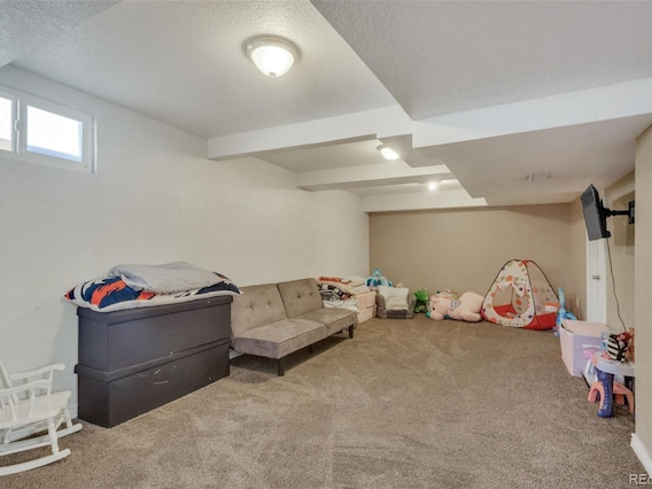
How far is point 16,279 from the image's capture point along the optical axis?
2.31 meters

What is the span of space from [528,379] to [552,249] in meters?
3.60

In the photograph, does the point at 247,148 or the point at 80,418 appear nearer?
the point at 80,418

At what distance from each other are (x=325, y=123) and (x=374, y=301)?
389cm

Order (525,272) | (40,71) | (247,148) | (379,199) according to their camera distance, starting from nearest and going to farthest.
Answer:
(40,71), (247,148), (525,272), (379,199)

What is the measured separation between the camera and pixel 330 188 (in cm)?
524

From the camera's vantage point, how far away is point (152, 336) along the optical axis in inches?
106

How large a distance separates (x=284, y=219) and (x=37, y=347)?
3015 mm

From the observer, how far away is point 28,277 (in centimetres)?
236

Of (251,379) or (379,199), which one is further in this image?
(379,199)

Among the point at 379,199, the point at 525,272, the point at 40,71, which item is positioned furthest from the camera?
the point at 379,199

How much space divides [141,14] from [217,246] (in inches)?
94.0

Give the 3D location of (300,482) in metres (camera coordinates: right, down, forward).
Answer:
(-0.13, 1.24, 1.78)

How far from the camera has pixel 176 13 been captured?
171cm

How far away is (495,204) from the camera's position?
19.9 ft

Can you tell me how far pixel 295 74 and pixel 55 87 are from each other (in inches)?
69.0

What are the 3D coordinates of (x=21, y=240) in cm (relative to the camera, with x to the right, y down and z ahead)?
(-202, -3, 233)

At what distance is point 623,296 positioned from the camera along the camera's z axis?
302 centimetres

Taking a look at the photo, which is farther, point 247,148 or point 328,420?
point 247,148

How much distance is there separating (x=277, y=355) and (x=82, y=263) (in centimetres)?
176

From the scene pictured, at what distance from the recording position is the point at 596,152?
2390 millimetres

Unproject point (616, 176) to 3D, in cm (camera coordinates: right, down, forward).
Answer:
(267, -63, 305)

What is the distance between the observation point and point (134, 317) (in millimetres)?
2571
